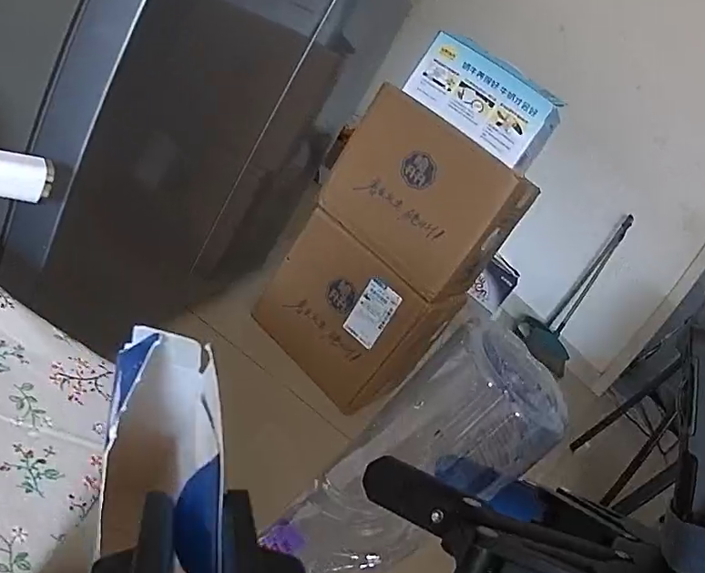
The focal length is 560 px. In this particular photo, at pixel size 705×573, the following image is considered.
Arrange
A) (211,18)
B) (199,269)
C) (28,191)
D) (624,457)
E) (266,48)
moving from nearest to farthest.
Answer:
(28,191), (211,18), (266,48), (199,269), (624,457)

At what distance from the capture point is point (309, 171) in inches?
48.90

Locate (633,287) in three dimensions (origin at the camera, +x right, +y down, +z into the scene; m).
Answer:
(1.386, -0.043, 2.490)

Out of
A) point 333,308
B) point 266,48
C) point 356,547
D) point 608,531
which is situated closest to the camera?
point 608,531

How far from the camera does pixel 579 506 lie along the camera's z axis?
22.9 cm

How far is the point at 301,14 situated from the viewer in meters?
0.711

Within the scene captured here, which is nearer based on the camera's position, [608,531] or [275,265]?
[608,531]

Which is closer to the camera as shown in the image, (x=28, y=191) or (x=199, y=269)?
(x=28, y=191)

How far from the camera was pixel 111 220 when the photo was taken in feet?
1.981

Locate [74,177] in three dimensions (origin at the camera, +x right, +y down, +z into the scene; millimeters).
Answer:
(-262, -114, 489)

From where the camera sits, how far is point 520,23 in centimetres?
242.7

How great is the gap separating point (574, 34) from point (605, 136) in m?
0.493

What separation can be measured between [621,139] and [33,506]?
8.930 ft

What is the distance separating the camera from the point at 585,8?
2.300m

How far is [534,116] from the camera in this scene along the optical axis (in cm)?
95.6

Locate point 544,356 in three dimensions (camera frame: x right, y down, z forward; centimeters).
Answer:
(86.4, 27.7, 237.9)

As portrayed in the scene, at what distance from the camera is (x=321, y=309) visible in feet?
3.834

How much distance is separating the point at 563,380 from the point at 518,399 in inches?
95.27

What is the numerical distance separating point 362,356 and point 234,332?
0.274 metres

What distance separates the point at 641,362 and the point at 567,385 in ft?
1.936

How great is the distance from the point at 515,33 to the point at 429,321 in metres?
1.960

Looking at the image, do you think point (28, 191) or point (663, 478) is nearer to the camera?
point (28, 191)

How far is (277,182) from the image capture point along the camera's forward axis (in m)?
1.096
